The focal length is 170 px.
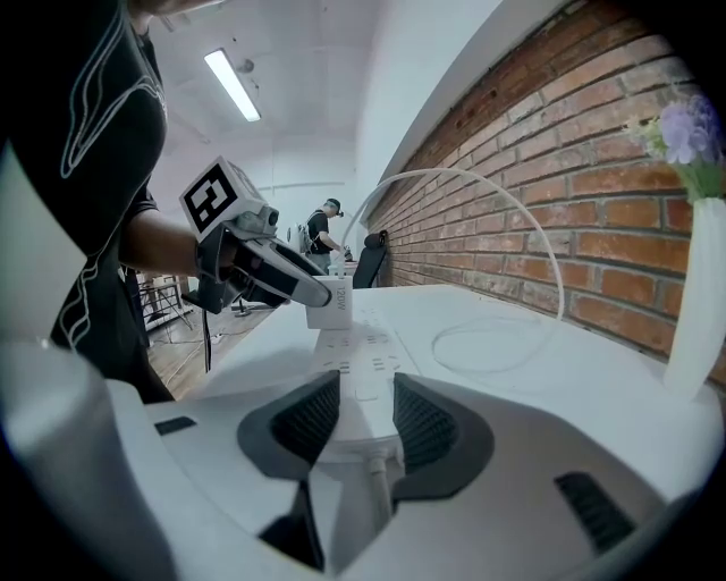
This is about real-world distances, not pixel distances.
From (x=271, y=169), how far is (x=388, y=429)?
3510mm

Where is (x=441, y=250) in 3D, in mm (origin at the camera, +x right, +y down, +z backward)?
(348, -176, -706)

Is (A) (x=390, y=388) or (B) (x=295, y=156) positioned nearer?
(A) (x=390, y=388)

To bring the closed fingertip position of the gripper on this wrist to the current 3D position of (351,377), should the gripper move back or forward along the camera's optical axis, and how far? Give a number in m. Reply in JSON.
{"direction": "forward", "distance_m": 0.029}

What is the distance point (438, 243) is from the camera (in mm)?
729

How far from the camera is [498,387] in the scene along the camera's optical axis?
128 millimetres

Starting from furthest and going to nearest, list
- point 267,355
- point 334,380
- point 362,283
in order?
point 362,283 → point 267,355 → point 334,380

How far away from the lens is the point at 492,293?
1.425 ft

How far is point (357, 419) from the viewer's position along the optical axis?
0.096m

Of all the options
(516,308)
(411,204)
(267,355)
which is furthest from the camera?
(411,204)

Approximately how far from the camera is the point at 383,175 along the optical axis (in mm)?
1057

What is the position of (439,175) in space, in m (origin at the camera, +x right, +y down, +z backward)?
(0.342, -0.516, -0.644)

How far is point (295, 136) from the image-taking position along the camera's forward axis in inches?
90.48

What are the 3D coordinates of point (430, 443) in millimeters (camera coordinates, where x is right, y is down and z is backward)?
(32, 72, -61)

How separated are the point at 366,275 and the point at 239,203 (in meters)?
1.471

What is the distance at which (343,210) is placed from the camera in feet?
8.799

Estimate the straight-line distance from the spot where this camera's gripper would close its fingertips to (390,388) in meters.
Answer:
0.038

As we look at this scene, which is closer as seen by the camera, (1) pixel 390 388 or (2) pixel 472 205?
(1) pixel 390 388

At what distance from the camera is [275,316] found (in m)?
0.347

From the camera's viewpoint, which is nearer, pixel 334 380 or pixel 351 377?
pixel 334 380

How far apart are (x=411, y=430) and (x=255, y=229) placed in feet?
0.644

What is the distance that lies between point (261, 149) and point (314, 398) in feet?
12.471

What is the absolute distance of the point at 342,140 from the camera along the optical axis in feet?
7.972

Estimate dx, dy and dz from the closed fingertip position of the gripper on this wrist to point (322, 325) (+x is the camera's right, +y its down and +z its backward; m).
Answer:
(-0.040, -0.012, -0.085)

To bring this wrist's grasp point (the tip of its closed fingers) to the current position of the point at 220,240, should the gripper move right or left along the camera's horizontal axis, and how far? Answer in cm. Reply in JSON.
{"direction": "left", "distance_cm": 10.2}

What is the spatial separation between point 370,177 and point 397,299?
1468mm

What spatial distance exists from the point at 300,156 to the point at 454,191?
3.016 metres
